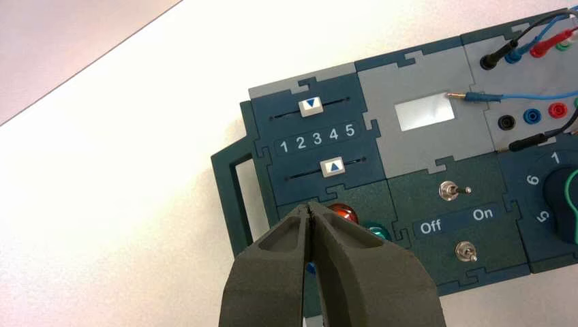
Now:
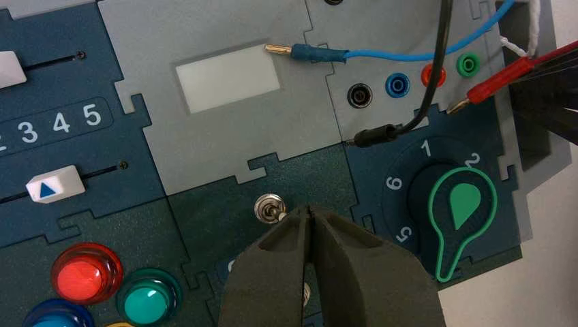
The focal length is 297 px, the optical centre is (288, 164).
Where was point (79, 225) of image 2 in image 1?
[337, 192]
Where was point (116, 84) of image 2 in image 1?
[363, 113]
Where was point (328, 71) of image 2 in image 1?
[485, 107]
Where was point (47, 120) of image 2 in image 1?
[327, 132]
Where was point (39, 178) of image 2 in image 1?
[328, 161]
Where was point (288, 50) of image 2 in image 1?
[463, 95]
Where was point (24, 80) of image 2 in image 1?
[322, 111]
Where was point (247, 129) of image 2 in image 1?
[435, 141]
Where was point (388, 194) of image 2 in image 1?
[529, 187]
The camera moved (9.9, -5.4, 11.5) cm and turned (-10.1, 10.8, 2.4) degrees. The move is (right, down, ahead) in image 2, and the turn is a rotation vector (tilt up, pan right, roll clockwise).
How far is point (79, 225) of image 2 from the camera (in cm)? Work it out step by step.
In image 1: (337, 192)
Lens distortion: small
Corrected for the turn = (337, 192) rotated by (10.1, -10.8, -2.4) degrees = (280, 138)
Shift in x = 280 - 79 = 201 px
Pixels from centre = 280 - 288 = -8 px
Depth = (focal length * move right - pixels from centre * move ahead) / shift = (297 * 9.9 - (-8) * 11.5) / 201 = (2940.3 - (-92)) / 201 = 3032.3 / 201 = 15.1 cm
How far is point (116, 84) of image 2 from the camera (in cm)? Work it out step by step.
In image 1: (363, 113)
Lens distortion: small
Corrected for the turn = (363, 113) rotated by (10.1, -10.8, -2.4) degrees = (304, 57)
Shift in x = 304 - 116 = 188 px
Pixels from centre = 304 - 288 = 16 px
Depth = (focal length * move right - pixels from centre * move ahead) / shift = (297 * 9.9 - 16 * 11.5) / 188 = (2940.3 - 184) / 188 = 2756.3 / 188 = 14.7 cm
